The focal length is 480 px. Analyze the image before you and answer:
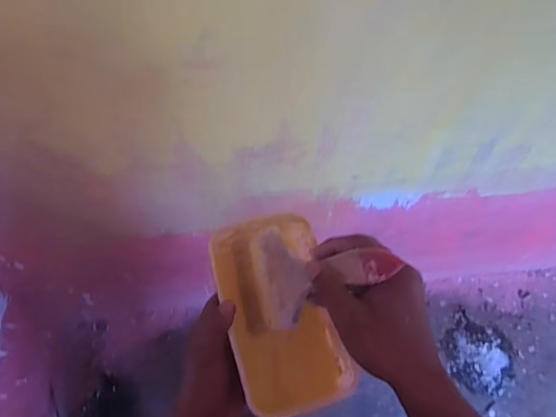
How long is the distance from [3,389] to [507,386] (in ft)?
4.148

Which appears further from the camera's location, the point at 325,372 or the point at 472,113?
the point at 472,113

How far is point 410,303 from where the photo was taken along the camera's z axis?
1.172 ft

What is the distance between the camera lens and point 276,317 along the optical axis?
0.443 meters

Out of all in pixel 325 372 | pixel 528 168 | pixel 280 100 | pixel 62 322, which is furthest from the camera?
pixel 62 322

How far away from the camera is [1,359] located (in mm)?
963

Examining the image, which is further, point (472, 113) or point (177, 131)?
point (472, 113)

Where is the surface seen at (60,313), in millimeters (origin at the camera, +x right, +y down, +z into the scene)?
(-541, 260, 1161)

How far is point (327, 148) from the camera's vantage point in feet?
2.310

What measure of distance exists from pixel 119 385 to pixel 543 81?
119.7 cm

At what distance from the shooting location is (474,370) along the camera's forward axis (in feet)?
4.522

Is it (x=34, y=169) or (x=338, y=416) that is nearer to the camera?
(x=34, y=169)

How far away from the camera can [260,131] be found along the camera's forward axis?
0.651 m

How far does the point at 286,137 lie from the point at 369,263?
0.348 metres

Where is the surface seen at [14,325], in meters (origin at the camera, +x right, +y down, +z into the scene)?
(-0.577, 0.255, 1.015)

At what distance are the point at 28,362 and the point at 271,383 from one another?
834mm

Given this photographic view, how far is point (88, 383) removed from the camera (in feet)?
4.137

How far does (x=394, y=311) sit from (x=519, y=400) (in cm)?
122.0

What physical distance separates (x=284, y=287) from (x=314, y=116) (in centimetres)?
26.5

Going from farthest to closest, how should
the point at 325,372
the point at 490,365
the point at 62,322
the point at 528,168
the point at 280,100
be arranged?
1. the point at 490,365
2. the point at 62,322
3. the point at 528,168
4. the point at 280,100
5. the point at 325,372

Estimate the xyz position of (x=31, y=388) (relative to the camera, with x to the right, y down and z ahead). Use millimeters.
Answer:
(-569, 416, 1075)

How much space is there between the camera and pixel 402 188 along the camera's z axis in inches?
34.31

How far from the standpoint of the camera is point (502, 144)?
754 mm
